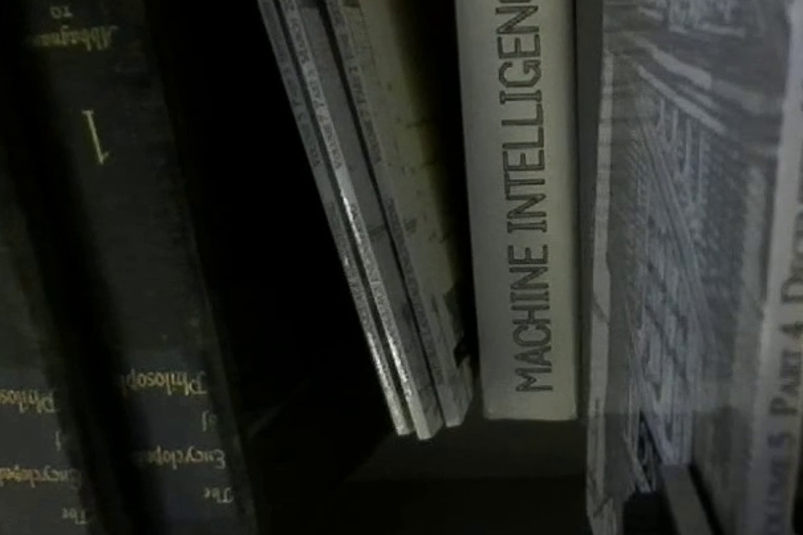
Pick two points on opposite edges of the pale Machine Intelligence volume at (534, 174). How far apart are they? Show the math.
Real span ≈ 4.1 cm
Opposite edges: (467, 176), (575, 173)
Span in the image = √((575 − 467)² + (176 − 173)²) = 108 px
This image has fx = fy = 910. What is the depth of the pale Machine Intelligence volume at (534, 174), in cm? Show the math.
Depth = focal length × real span / span in the image = 910 × 4.1 / 108 = 34.5 cm
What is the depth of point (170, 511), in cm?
32.0
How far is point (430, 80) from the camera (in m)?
0.368
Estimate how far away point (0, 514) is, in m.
0.314
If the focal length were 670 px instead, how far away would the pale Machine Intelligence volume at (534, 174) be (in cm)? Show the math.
Depth = focal length × real span / span in the image = 670 × 4.1 / 108 = 25.4 cm
